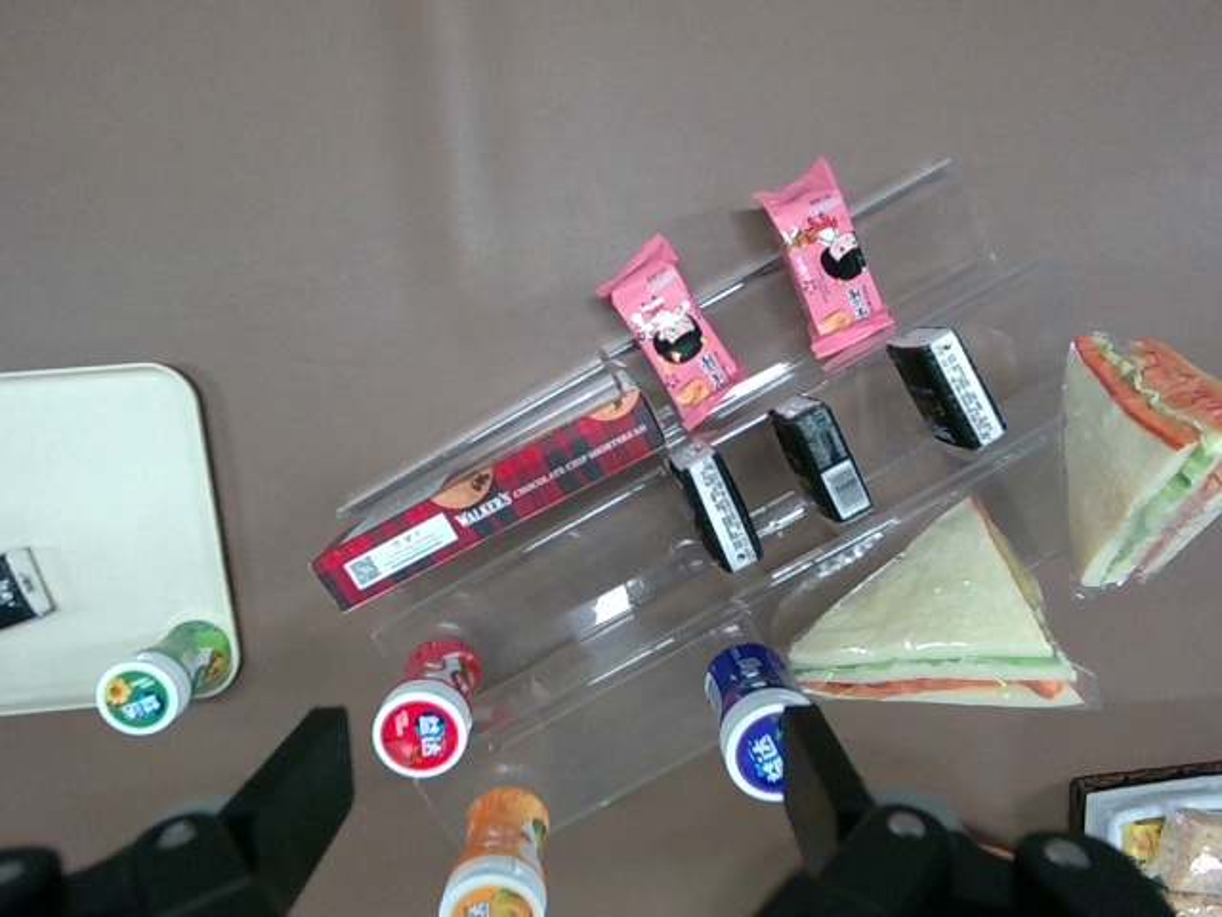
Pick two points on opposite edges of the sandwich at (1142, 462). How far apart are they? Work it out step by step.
Physical size ≈ 14.0 cm
Edge pixels: (1142, 341), (1142, 577)
Size in pixels = 577 − 341 = 236 px
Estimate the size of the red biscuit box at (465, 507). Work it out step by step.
Physical size ≈ 23.9 cm
Edge pixels: (321, 582), (652, 412)
Size in pixels = √((652 − 321)² + (582 − 412)²) = 372 px
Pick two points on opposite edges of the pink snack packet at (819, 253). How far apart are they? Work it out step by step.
Physical size ≈ 11.7 cm
Edge pixels: (791, 183), (855, 341)
Size in pixels = √((855 − 791)² + (341 − 183)²) = 170 px
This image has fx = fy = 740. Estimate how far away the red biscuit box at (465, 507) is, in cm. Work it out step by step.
Distance from the camera = focal length × physical size ÷ size in pixels = 740 × 23.9 ÷ 372 = 47.5 cm
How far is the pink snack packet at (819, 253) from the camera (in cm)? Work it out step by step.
Distance from the camera = focal length × physical size ÷ size in pixels = 740 × 11.7 ÷ 170 = 50.9 cm
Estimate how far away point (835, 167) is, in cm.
55.1
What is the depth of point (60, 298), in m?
0.543
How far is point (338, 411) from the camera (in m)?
0.565
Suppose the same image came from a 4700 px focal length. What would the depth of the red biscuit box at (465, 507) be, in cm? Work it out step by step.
Distance from the camera = focal length × physical size ÷ size in pixels = 4700 × 23.9 ÷ 372 = 302.0 cm
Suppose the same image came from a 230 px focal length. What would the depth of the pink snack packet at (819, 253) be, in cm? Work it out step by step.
Distance from the camera = focal length × physical size ÷ size in pixels = 230 × 11.7 ÷ 170 = 15.8 cm
